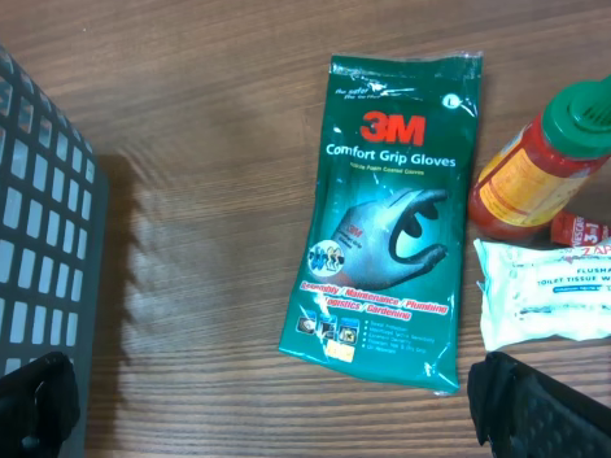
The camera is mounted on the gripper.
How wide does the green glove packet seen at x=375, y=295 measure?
12.3 cm

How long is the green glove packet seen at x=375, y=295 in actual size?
29.1 cm

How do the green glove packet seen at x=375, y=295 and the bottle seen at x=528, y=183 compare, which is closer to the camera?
the bottle

